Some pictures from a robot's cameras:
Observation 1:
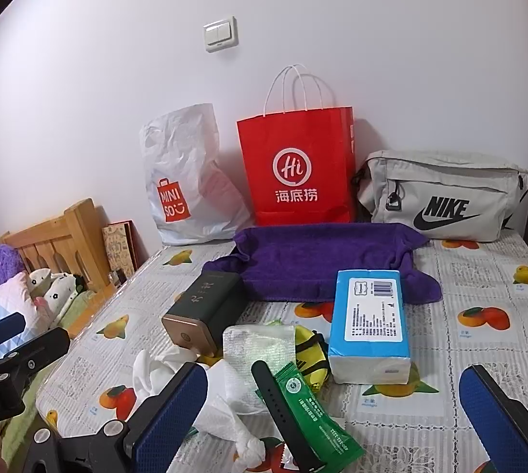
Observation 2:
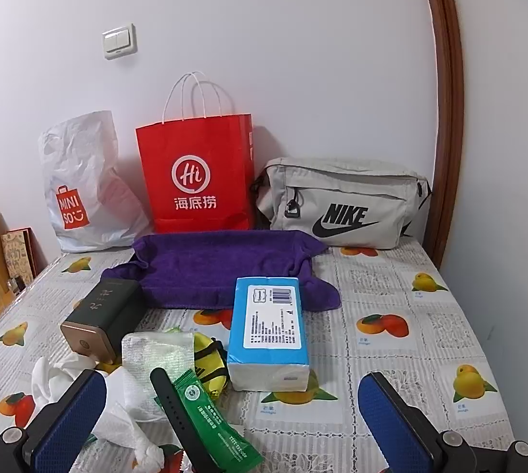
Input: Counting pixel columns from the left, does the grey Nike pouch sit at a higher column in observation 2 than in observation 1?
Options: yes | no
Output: no
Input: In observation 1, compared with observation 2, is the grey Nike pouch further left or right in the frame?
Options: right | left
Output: right
